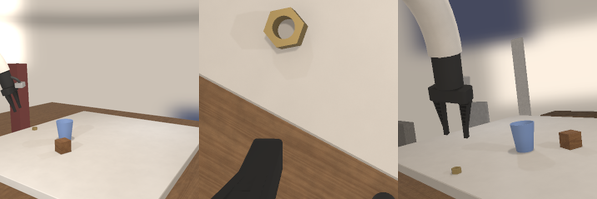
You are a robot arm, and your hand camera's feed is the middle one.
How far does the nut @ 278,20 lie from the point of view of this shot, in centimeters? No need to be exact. approx. 24 cm
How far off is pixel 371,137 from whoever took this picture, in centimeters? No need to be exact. approx. 24 cm
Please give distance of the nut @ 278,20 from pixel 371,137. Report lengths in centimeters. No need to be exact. approx. 11 cm
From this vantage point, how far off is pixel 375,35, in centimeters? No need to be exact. approx. 23 cm
